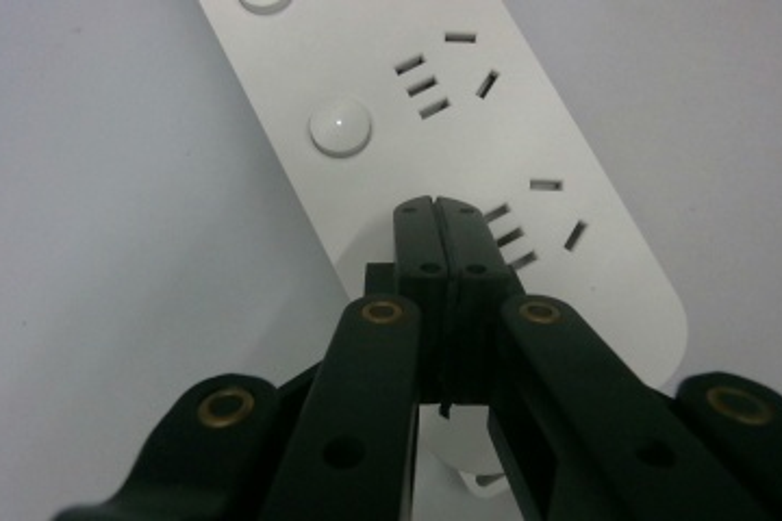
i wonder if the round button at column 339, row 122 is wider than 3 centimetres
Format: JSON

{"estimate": false}

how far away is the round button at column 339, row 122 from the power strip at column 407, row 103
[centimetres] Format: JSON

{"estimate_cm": 1.7}

